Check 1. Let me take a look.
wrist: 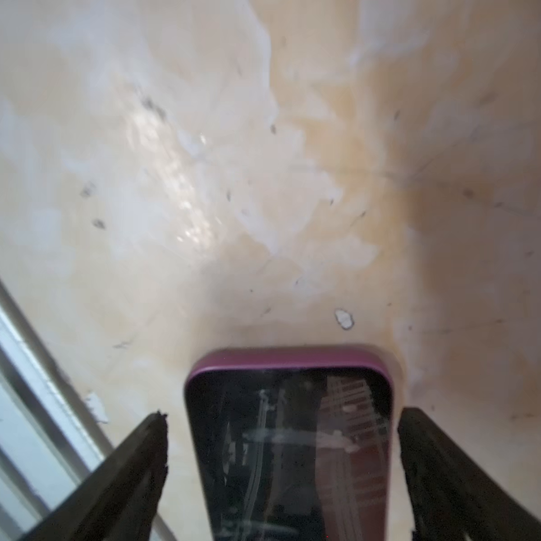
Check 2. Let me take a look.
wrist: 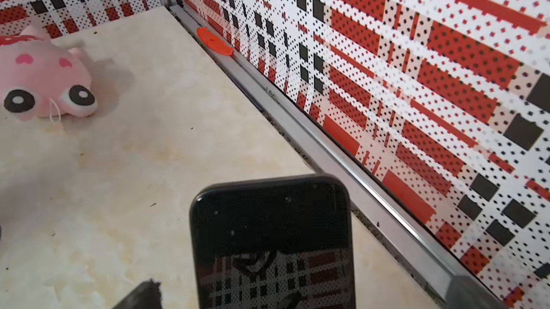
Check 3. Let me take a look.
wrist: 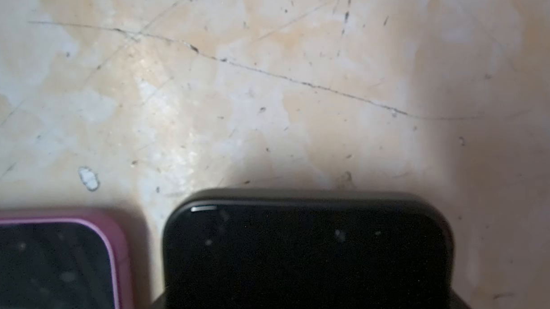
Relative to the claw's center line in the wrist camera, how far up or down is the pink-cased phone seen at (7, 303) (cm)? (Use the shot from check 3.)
0.4 up

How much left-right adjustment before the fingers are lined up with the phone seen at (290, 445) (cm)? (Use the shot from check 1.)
0.4 to the right

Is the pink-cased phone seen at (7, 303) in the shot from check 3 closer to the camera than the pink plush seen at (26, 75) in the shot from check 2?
Yes

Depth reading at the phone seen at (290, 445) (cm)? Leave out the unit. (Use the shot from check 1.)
10.7

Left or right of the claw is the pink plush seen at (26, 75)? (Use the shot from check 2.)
left

